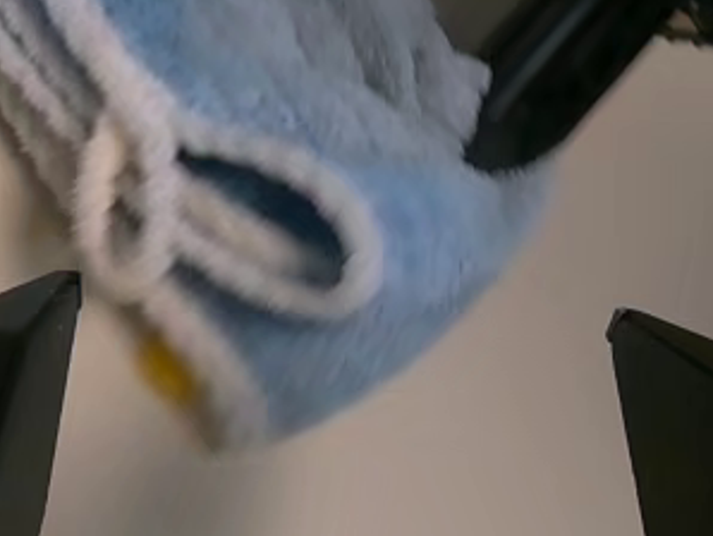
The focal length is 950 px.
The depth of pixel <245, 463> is 22.4cm.
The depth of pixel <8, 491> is 8.8cm.
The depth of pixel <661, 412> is 11.3cm.
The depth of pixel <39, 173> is 21.7cm.
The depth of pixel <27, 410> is 9.6cm.
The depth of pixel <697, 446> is 10.5cm.
